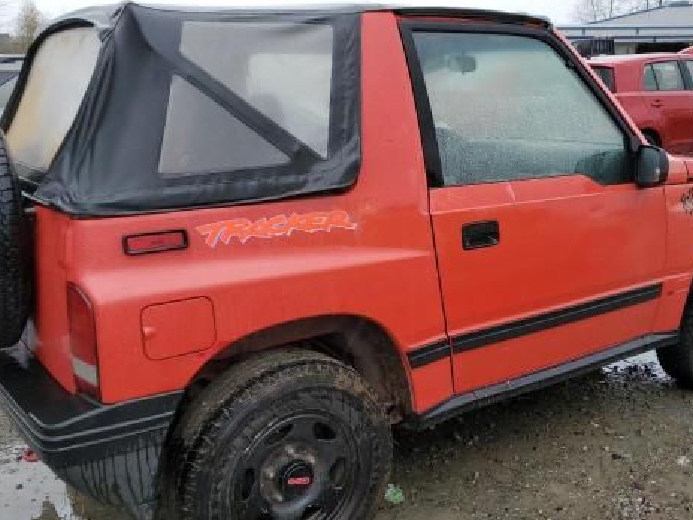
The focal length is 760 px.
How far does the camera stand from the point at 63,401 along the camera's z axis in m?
2.23

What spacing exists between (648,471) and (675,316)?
0.81 meters

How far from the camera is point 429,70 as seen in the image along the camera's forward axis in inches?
109

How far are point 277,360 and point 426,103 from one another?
41.6 inches

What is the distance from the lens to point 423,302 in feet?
8.66

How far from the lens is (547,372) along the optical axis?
3.14 metres

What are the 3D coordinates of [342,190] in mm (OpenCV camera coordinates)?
(-12, -225, 2471)

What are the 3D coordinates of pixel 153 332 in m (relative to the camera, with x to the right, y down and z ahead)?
(-0.54, 0.20, 2.10)

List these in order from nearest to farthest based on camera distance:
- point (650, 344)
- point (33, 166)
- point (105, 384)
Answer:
1. point (105, 384)
2. point (33, 166)
3. point (650, 344)

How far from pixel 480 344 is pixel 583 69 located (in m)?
1.31

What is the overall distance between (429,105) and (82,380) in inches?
58.6

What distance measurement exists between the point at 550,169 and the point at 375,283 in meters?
1.01

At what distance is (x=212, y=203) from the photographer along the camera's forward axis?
225 cm

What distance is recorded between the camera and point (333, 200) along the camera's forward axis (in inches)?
96.6

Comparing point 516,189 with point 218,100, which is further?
point 516,189

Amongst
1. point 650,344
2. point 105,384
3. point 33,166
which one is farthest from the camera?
point 650,344

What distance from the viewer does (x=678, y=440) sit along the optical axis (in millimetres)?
3485

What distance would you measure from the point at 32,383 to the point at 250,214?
888 mm

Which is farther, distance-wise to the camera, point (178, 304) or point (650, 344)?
point (650, 344)

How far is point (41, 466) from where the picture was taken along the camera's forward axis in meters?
3.43

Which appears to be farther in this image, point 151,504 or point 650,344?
point 650,344

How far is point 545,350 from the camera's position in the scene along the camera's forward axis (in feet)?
10.2

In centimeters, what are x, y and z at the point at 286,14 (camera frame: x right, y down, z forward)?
(-20, -82, 257)
